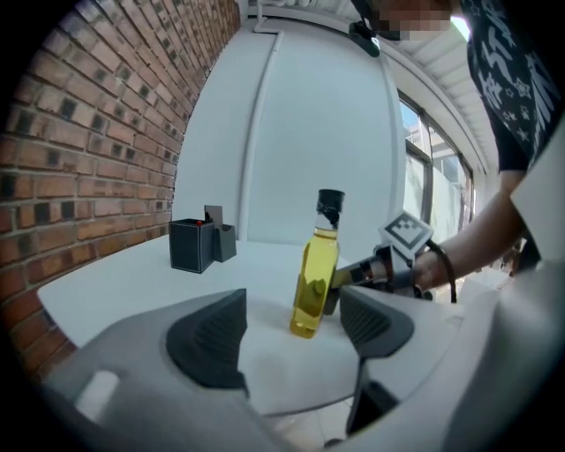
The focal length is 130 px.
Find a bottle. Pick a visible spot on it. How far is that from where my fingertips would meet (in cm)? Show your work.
Where the fingertips would meet: pixel (296, 284), depth ≈ 11.0 cm
Bottle: pixel (322, 248), depth ≈ 14.6 cm
Ahead = object depth - fingertip depth = 14.6 - 11.0 = 3.6 cm
Right of the fingertips ≈ 3.2 cm
Down from the fingertips ≈ -2.5 cm
Distance = √(ahead² + right² + down²) = √(3.6² + 3.2² + (-2.5)²) = 5.4 cm
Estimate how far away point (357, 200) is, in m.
0.681
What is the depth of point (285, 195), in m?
0.632
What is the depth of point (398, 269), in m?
0.139
